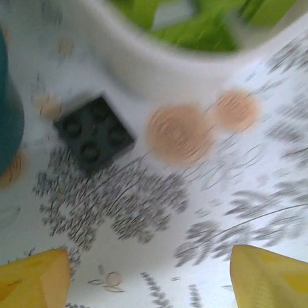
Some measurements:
1. How far should the jaws open to grab the black brick @ (94,130)?
1.2 inches
